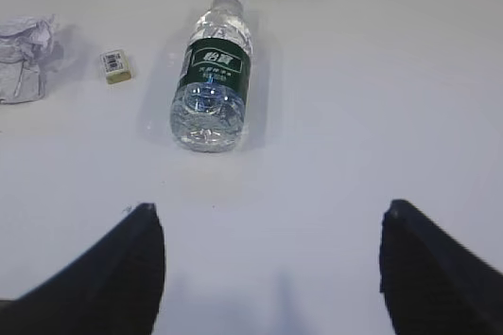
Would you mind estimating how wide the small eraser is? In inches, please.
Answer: About 0.9 inches
